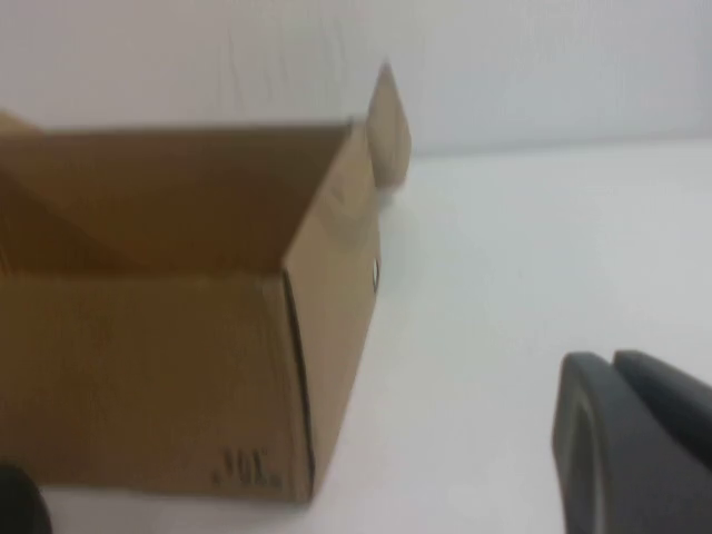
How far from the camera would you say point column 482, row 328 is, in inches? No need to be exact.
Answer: It's about 18 in away.
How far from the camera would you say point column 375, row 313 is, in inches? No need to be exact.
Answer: It's about 19 in away.
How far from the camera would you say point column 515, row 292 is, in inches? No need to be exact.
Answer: It's about 20 in away.
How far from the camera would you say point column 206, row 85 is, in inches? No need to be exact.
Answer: It's about 28 in away.
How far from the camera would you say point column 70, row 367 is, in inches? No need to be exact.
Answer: It's about 13 in away.
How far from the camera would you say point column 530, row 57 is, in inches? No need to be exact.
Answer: It's about 27 in away.
